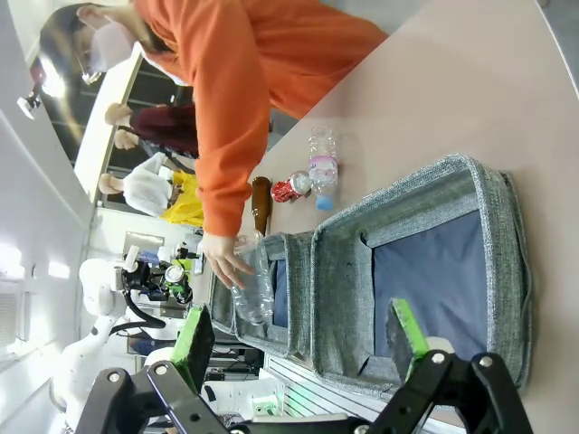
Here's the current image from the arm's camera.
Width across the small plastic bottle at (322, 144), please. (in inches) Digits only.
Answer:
2.0
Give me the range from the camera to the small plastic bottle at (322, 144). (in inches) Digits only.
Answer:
24.4
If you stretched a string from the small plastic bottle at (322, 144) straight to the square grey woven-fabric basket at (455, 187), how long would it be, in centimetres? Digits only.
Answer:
34.6
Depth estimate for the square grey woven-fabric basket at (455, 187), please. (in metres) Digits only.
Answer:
0.312
